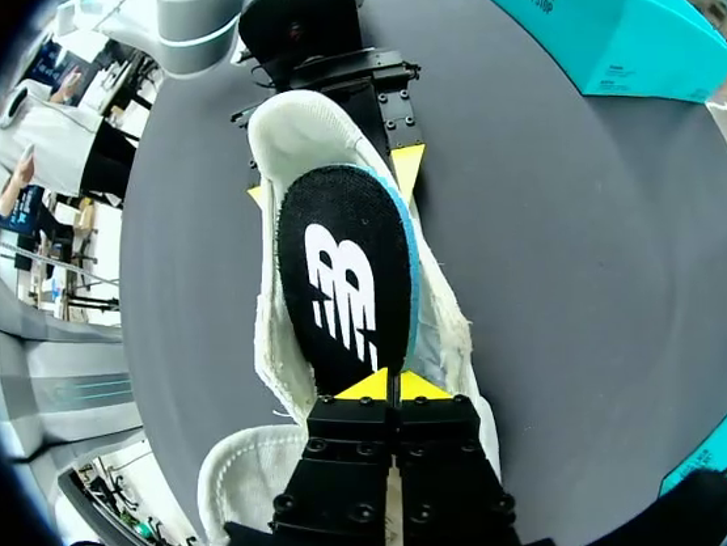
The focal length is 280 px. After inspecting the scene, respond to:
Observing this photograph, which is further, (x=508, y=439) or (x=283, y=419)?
(x=283, y=419)

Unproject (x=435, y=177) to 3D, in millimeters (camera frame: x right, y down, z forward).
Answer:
(52, -71, 191)

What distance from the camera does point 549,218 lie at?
6.42 inches

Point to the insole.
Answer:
(349, 282)

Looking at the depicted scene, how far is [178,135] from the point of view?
0.315 metres

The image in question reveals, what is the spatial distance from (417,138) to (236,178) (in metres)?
0.196

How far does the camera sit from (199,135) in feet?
0.957

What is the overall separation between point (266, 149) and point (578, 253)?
20.6 centimetres

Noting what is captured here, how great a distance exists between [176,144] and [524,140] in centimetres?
44.5

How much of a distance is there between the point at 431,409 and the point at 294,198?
100 mm

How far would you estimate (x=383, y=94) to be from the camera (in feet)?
0.479

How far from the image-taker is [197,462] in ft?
0.766

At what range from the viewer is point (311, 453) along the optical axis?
0.222ft

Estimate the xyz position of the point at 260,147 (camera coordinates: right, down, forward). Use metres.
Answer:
(-0.046, -0.053, 0.103)

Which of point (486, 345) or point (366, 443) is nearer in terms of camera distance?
point (366, 443)

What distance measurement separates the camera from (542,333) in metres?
0.156

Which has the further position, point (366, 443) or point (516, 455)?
point (516, 455)

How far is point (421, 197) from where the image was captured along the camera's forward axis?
19.3cm
